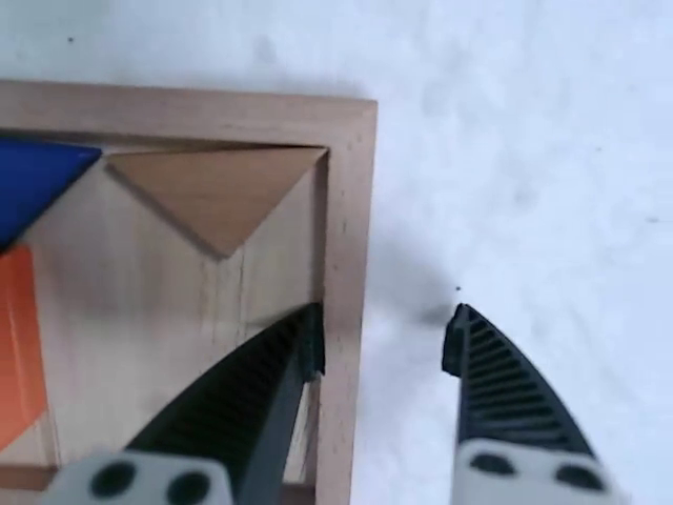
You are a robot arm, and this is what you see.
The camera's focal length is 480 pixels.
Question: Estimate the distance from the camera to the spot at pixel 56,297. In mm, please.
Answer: 123mm.

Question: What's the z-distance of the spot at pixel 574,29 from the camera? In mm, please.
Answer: 104mm.

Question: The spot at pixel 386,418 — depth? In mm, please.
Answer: 136mm.

